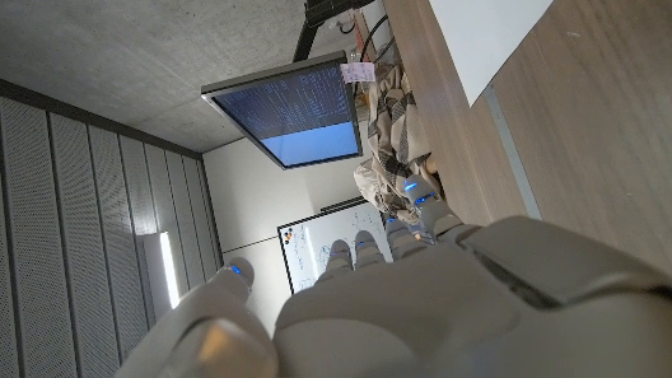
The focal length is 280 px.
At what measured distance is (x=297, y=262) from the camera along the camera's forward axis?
80.35 inches

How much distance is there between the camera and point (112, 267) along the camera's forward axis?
4.652 ft

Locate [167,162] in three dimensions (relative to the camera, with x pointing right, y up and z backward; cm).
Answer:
(-131.1, 19.0, -208.4)

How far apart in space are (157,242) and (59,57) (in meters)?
0.98

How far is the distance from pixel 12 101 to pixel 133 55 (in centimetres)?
56.0

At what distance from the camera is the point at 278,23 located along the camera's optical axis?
4.782 ft

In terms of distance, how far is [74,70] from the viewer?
1272 millimetres

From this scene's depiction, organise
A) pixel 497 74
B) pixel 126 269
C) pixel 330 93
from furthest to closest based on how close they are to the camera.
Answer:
pixel 126 269 → pixel 330 93 → pixel 497 74

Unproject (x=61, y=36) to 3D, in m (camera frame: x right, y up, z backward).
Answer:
(-1.160, 0.593, -1.106)

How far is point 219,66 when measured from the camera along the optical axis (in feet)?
5.22

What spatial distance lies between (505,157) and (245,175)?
2433 millimetres

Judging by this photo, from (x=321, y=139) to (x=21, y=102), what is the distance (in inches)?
57.24

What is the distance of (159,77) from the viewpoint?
150.4 cm

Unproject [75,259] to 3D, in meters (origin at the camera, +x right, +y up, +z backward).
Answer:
(-1.257, -0.311, -1.254)

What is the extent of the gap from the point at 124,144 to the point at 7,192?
0.72 meters

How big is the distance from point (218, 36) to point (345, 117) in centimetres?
94.6

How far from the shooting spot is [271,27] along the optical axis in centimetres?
146.7

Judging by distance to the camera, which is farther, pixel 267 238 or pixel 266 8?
pixel 267 238

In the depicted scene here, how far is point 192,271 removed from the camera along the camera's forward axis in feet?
6.61

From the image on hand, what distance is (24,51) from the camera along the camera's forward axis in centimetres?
110.7

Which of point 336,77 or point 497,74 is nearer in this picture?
point 497,74

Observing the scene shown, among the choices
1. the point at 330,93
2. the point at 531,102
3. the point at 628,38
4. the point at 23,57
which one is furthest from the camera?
the point at 23,57

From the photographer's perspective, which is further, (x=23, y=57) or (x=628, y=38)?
(x=23, y=57)
